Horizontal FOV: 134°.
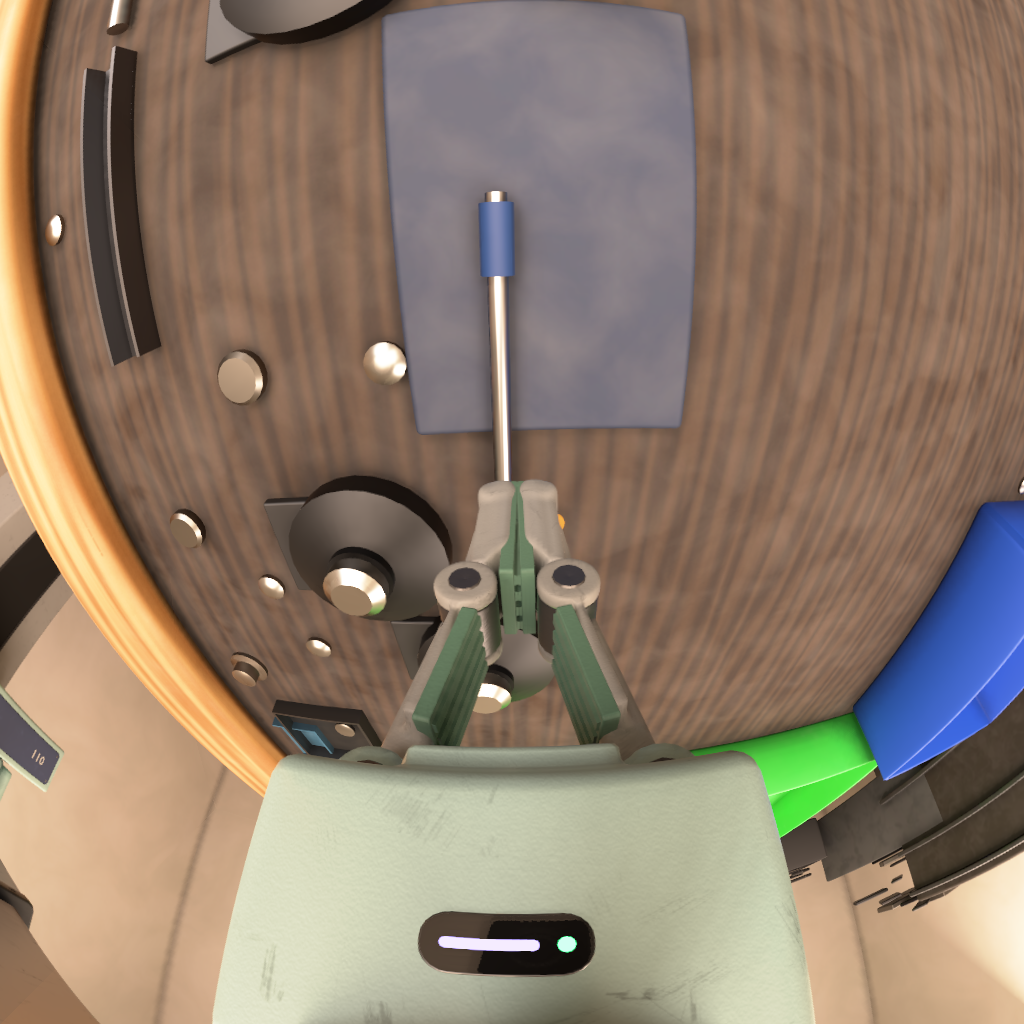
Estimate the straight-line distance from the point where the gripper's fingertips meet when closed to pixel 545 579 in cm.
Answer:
3.8

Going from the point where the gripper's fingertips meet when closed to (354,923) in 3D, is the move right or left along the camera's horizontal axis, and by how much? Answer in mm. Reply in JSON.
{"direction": "left", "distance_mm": 20}

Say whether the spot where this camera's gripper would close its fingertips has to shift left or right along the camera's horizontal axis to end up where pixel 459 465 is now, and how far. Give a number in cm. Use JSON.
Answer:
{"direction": "left", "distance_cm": 3.3}

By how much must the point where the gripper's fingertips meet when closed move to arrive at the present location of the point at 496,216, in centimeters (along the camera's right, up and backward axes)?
(-0.9, 13.5, -2.3)

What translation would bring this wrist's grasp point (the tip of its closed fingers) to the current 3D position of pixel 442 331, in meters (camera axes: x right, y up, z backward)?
(-0.037, 0.097, -0.068)

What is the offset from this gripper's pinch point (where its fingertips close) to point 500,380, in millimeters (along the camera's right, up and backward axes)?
(-8, 72, -71)

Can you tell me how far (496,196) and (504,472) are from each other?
141mm

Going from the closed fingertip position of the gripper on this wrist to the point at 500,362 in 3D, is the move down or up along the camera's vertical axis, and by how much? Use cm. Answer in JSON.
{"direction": "up", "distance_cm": 7.9}

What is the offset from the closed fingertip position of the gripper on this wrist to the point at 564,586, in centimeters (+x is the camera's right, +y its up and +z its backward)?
(1.0, -0.9, 3.9)

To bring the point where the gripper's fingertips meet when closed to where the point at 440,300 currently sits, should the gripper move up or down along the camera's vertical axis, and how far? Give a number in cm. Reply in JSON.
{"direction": "up", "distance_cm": 11.1}

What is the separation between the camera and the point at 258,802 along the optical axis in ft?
5.022

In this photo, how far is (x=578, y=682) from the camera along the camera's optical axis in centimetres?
8.1

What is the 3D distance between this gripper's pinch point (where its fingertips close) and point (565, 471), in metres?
0.128

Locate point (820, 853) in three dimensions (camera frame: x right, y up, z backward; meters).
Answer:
(0.873, -0.966, -0.746)

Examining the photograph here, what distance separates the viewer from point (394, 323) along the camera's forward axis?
0.208m

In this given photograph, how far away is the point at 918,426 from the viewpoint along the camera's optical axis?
22.7cm

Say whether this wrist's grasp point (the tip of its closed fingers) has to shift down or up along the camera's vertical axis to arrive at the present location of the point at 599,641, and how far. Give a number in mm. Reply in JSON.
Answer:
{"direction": "down", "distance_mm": 19}

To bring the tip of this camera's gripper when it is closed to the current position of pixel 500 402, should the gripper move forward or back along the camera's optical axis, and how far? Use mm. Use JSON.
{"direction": "forward", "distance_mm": 78}
